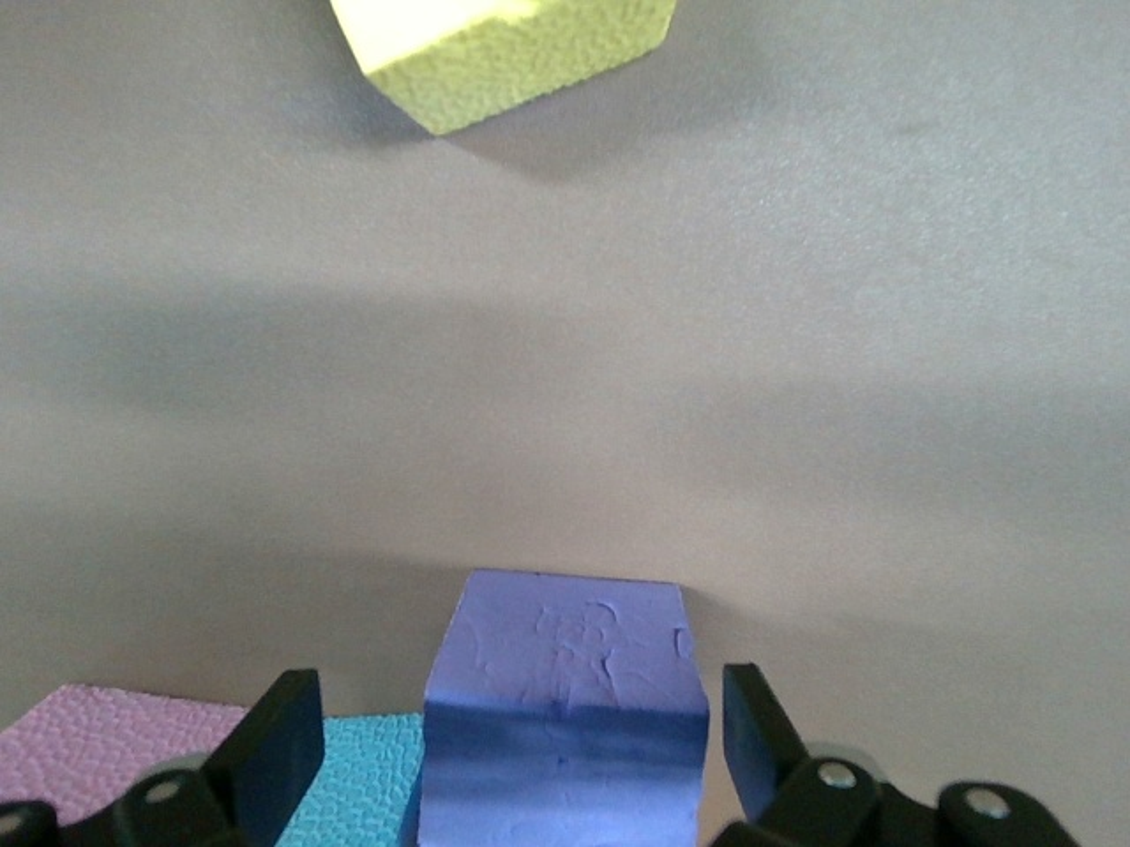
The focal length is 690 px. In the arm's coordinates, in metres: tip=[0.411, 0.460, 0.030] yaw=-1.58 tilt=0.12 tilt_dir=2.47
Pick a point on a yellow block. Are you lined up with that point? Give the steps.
Yellow block: pixel (456, 62)
Where the gripper would land: (524, 674)
Offset right in the picture: about -0.007 m
Offset up in the picture: about 0.131 m
Picture right, in the arm's axes = (cos(yaw), sin(yaw)) = (cos(-1.58), sin(-1.58)) = (-0.009, -1.000)
Picture up, in the arm's axes = (-sin(yaw), cos(yaw)) = (1.000, -0.009)
Move = offset right * picture right + offset up * picture up = -0.007 * (-0.009, -1.000) + 0.131 * (1.000, -0.009) = (0.131, 0.006) m
Goal = tip + move = (0.411, 0.460) + (0.131, 0.006) = (0.542, 0.466) m
Distance to move = sqrt(0.131^2 + 0.006^2) = 0.131 m
Lined up (within 0.02 m)? 0.131 >= 0.02, so no
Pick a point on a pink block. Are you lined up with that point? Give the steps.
Pink block: pixel (83, 745)
Where the gripper would land: (524, 674)
Offset right in the picture: about -0.127 m
Offset up in the picture: about -0.034 m
Picture right, in the arm's axes = (cos(yaw), sin(yaw)) = (cos(-1.58), sin(-1.58)) = (-0.009, -1.000)
Picture up, in the arm's axes = (-sin(yaw), cos(yaw)) = (1.000, -0.009)
Move = offset right * picture right + offset up * picture up = -0.127 * (-0.009, -1.000) + (-0.034) * (1.000, -0.009) = (-0.033, 0.127) m
Goal = tip + move = (0.411, 0.460) + (-0.033, 0.127) = (0.378, 0.587) m
Distance to move = sqrt((-0.033)^2 + 0.127^2) = 0.131 m
Lined up (within 0.02 m)? 0.131 >= 0.02, so no
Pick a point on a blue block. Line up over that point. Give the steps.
Blue block: pixel (567, 710)
Where the gripper would land: (524, 674)
Offset right in the picture: about 0.013 m
Offset up in the picture: about 0.010 m, after correcting for the viewing angle (in raw pixels, the point is below the landing spot)
Picture right, in the arm's axes = (cos(yaw), sin(yaw)) = (cos(-1.58), sin(-1.58)) = (-0.009, -1.000)
Picture up, in the arm's axes = (-sin(yaw), cos(yaw)) = (1.000, -0.009)
Move = offset right * picture right + offset up * picture up = 0.013 * (-0.009, -1.000) + 0.010 * (1.000, -0.009) = (0.010, -0.013) m
Goal = tip + move = (0.411, 0.460) + (0.010, -0.013) = (0.421, 0.447) m
Distance to move = sqrt(0.010^2 + (-0.013)^2) = 0.016 m
Lined up already (within 0.02 m)? 0.016 < 0.02, so yes
